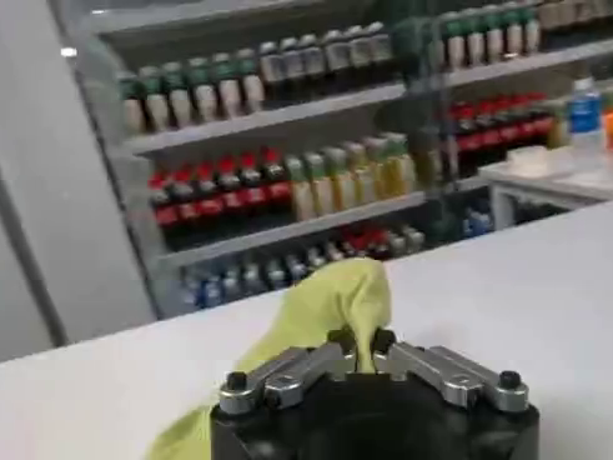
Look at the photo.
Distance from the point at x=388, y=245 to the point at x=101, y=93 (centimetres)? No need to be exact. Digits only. 99
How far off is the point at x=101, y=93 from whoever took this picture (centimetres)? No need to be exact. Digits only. 122
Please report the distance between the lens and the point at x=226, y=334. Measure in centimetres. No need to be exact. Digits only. 54
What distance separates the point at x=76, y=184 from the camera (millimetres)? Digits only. 1796
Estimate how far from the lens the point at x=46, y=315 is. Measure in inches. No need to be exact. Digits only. 74
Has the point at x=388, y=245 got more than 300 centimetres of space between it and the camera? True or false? False.
